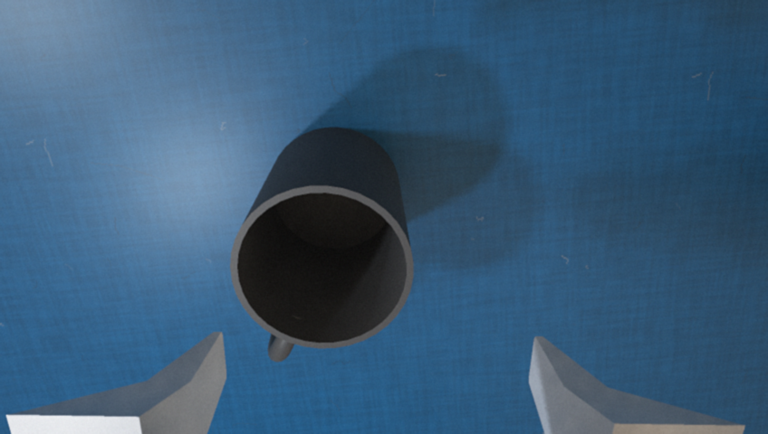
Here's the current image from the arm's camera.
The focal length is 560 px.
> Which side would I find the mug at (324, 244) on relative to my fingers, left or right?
That's left.
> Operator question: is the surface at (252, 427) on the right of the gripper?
No
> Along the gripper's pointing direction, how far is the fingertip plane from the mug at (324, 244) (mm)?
181 mm.
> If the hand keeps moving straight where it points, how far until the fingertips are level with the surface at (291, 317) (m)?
It's 0.095 m.
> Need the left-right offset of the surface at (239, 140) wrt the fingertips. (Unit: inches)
Maybe 3.2 in left.
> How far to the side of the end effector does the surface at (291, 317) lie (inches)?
It's 1.7 in left.
